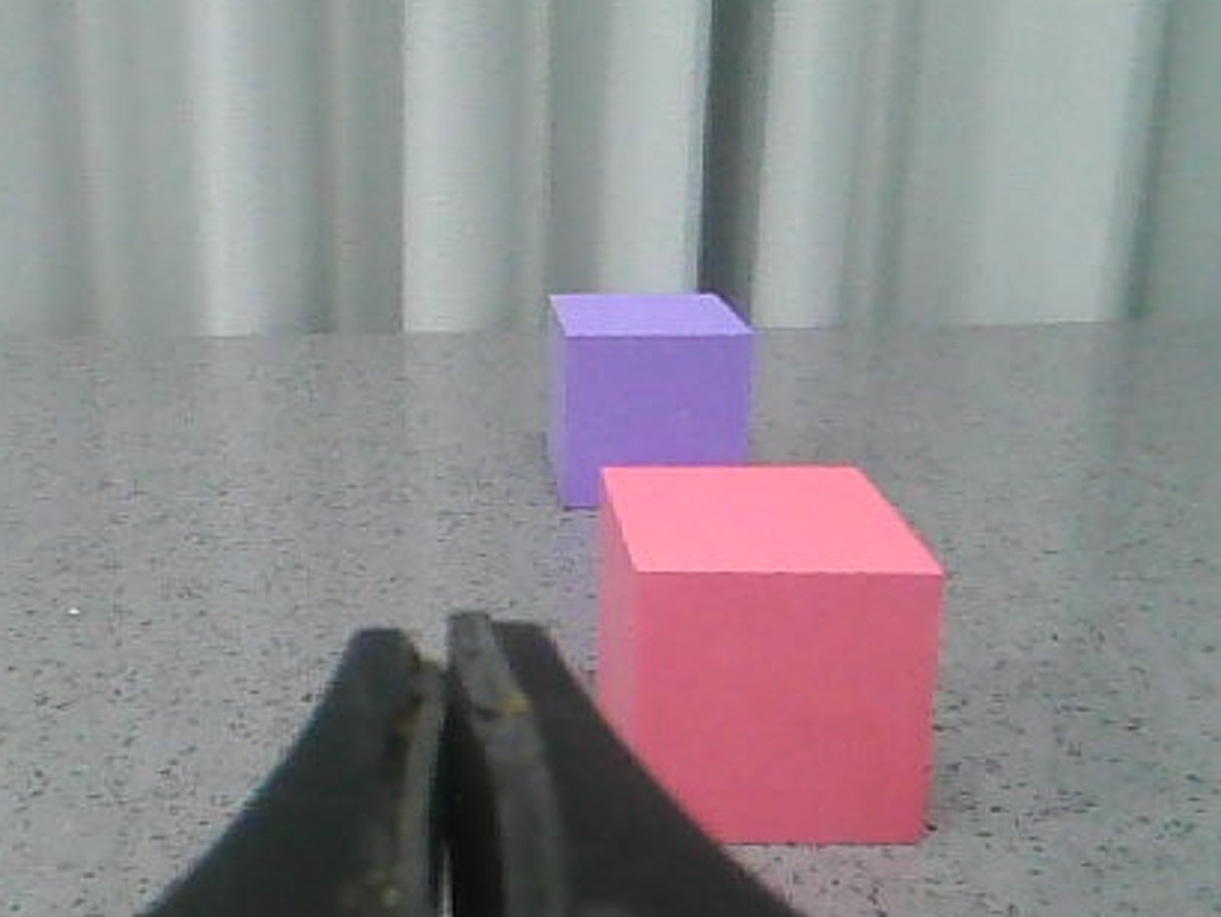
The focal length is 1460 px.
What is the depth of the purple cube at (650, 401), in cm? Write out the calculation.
True span ≈ 6.4 cm
Edges: (555, 401), (748, 401)
Span in the image = 748 − 555 = 193 px
Depth = focal length × true span ÷ span in the image = 1460 × 6.4 ÷ 193 = 48.4 cm
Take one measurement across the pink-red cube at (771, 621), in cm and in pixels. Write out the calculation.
True span ≈ 8.1 cm
Edges: (771, 468), (771, 841)
Span in the image = 841 − 468 = 373 px
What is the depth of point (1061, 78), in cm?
70.5
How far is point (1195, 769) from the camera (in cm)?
33.1
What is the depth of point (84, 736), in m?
0.345
